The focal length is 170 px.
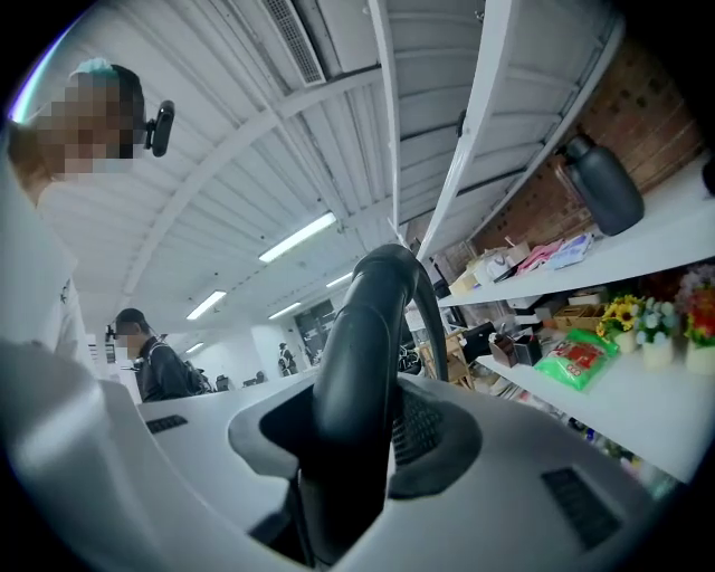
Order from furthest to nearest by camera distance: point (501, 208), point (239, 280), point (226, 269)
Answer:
point (239, 280)
point (226, 269)
point (501, 208)

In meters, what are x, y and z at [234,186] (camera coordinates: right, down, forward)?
(-1.250, -1.066, 1.381)

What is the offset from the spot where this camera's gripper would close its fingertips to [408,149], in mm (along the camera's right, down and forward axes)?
(301, -807, 632)

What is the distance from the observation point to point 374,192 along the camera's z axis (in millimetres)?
2488

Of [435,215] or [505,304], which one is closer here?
[435,215]

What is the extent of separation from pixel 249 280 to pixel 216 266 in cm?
92.1

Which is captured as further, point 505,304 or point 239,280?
point 239,280

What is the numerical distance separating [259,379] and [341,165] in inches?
204.36

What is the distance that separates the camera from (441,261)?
2.420 metres

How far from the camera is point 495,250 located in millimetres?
994

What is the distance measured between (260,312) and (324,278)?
2.178 meters

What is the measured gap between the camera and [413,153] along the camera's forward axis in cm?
78.2

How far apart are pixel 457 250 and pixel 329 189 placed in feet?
5.933

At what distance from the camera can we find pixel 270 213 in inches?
78.28

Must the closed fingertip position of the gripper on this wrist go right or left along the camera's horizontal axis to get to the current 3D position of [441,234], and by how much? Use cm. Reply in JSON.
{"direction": "right", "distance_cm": 54.2}

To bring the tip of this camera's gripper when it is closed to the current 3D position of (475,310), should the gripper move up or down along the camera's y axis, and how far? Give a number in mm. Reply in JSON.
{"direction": "down", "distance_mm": 239}

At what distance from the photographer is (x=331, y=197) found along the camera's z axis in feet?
7.177

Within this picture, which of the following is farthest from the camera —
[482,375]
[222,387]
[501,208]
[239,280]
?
[222,387]

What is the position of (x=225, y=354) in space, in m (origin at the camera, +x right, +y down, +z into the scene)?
(-4.005, 2.071, 4.298)

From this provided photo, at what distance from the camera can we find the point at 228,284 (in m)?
2.910

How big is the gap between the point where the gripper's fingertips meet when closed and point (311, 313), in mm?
5021

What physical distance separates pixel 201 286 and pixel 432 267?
12.212ft

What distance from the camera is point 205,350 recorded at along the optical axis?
174.25 inches

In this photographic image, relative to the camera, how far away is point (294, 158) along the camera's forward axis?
1.441 meters

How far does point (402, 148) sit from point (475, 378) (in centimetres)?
162.1

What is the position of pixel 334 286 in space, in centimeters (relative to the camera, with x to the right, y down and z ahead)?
(-55.1, -4.4, 473.4)

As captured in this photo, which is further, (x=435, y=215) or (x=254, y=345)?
(x=254, y=345)
